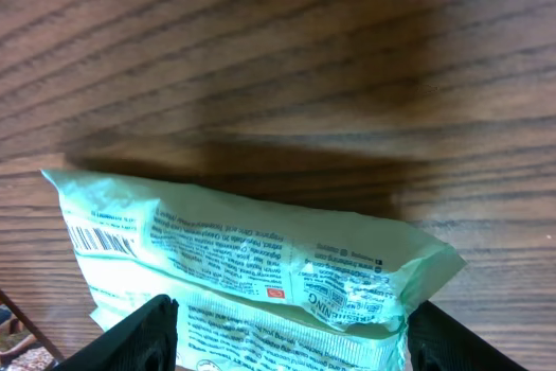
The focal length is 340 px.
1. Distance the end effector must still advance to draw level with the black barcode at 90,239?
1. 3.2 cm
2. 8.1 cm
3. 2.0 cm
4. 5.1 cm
3
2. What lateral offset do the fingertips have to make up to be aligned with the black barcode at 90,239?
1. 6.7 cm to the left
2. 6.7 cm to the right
1
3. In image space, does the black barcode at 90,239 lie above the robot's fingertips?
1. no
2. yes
2
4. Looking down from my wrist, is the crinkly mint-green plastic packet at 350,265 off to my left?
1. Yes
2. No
2
